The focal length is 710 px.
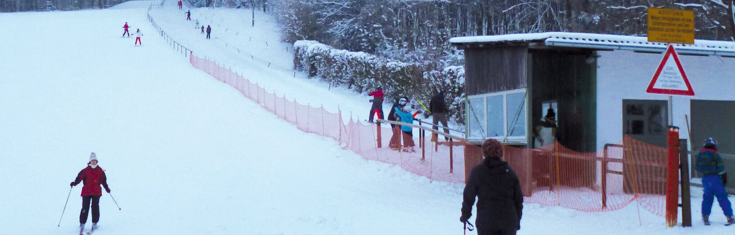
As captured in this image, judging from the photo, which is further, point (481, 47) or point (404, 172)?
point (404, 172)

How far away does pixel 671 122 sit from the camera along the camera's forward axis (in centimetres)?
858

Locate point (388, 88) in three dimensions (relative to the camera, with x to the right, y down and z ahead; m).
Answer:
(0.85, -1.16, 28.22)

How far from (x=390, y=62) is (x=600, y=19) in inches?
336

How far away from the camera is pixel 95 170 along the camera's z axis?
11397 mm

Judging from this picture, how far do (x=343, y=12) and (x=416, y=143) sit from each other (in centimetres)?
2859

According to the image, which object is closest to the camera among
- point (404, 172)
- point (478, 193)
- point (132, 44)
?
point (478, 193)

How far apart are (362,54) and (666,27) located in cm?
2422

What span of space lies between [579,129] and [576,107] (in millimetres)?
419

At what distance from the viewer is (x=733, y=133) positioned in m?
12.0

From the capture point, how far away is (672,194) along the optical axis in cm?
869

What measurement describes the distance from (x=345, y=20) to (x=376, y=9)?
432 centimetres

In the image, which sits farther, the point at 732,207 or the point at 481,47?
the point at 481,47

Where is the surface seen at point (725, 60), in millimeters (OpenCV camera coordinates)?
(5933, -955, 11842)

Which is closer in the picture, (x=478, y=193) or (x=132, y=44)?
(x=478, y=193)

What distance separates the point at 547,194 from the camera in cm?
1128

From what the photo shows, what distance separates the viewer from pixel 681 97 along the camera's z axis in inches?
457

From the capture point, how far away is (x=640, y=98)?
11655mm

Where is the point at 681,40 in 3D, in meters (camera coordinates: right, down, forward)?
(3.63, -0.90, 8.22)

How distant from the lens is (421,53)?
32350mm

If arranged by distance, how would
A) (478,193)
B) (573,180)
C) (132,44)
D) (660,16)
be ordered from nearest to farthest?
1. (478,193)
2. (660,16)
3. (573,180)
4. (132,44)

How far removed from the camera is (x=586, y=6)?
31.3 m

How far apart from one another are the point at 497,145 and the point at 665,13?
3.57 metres
